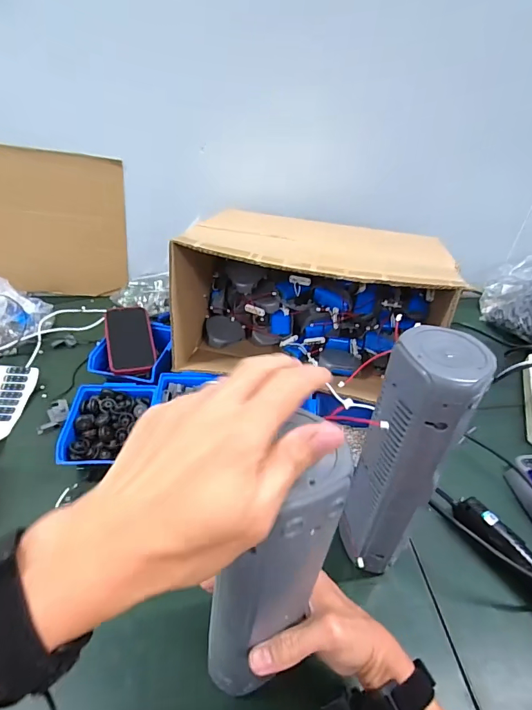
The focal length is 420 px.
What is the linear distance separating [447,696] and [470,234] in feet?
3.364

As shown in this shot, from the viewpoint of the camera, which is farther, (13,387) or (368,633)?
(13,387)

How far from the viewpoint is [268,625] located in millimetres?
326

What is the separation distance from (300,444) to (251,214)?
0.558m

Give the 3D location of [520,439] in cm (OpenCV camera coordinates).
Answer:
(44.6, 14.9, 73.1)

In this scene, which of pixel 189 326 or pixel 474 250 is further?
pixel 474 250

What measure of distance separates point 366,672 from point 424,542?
0.734ft

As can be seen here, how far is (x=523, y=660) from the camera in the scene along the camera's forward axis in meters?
0.456

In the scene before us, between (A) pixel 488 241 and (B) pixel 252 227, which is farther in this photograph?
(A) pixel 488 241

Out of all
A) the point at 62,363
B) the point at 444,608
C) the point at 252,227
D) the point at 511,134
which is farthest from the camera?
the point at 511,134

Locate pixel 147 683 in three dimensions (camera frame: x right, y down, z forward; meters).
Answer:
(-0.117, 0.324, 0.410)

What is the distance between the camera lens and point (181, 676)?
0.416 m

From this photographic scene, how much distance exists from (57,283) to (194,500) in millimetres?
1024

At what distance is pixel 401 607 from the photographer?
0.491m

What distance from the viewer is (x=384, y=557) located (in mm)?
484

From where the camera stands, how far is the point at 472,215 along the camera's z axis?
43.28 inches

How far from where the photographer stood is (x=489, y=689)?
43.2cm

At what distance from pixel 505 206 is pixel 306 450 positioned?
1.062 m

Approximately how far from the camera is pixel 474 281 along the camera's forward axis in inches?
44.16

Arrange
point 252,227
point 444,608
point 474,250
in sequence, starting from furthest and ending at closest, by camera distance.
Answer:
point 474,250, point 252,227, point 444,608

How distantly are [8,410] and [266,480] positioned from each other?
0.633 m

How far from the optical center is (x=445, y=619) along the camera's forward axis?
47.9cm

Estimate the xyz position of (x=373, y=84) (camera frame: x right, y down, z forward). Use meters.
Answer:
(0.312, -0.784, 1.205)
